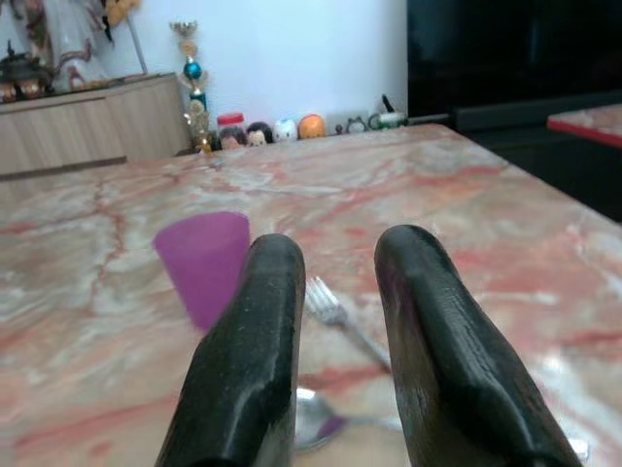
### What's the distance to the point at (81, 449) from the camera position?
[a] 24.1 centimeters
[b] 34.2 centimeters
a

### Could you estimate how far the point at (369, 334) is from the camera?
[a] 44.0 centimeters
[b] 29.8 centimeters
b

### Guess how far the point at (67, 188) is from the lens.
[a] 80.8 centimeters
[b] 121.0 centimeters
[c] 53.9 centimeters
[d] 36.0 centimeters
a

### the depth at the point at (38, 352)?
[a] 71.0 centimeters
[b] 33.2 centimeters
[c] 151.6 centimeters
b

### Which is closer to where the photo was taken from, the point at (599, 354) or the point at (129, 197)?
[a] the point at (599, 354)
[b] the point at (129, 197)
a

